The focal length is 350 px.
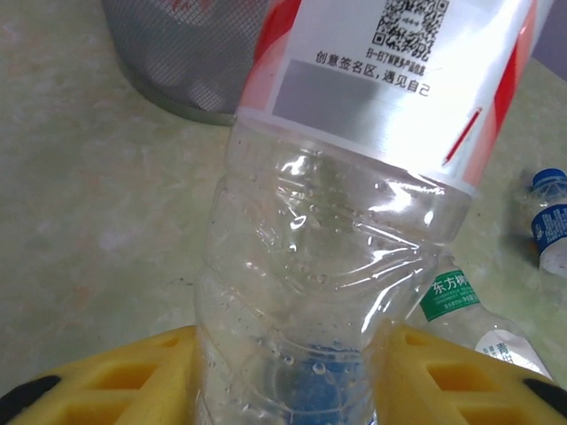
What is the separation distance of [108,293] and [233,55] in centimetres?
19.3

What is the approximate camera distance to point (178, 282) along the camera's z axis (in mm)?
255

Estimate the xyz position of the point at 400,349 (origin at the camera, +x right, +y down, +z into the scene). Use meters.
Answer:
(0.025, 0.029, 0.074)

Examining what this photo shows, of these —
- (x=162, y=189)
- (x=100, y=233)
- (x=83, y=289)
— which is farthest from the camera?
(x=162, y=189)

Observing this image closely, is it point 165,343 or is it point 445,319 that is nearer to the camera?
point 165,343

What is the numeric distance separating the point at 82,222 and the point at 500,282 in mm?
363

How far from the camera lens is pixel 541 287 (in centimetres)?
32.9

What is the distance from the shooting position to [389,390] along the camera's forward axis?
7.7cm

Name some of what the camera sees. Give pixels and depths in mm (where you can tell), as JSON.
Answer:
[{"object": "bin", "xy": [176, 53], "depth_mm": 261}, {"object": "red-and-white label", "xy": [376, 111]}]

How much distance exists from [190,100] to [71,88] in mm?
112

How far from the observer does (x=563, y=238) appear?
0.301m

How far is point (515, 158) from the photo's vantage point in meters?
0.410

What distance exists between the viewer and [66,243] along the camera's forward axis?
24.9 cm

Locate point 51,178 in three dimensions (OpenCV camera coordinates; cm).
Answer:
(-18.1, -2.6, 26.9)

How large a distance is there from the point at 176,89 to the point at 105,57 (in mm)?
106

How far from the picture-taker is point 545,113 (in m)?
0.468

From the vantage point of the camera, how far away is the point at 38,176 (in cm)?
26.7

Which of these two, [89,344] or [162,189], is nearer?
[89,344]
